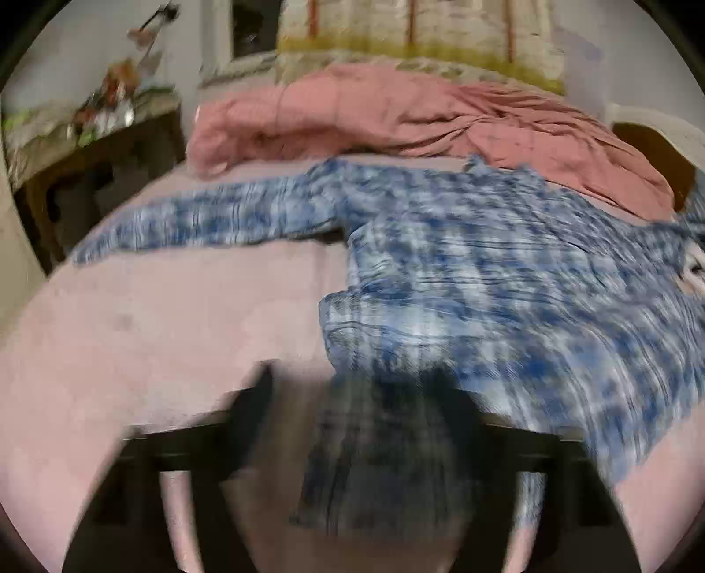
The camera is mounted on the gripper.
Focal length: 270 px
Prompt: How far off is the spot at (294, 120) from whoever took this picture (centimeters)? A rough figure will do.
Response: 44 centimeters.

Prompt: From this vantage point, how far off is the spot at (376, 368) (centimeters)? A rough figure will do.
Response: 15 centimeters.

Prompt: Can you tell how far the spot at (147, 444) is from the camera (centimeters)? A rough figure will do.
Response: 5 centimeters.

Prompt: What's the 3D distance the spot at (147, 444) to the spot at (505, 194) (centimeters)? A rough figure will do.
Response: 53 centimeters.

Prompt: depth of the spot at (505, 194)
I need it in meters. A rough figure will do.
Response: 0.40 meters.

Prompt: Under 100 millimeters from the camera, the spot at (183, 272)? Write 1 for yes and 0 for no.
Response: 0

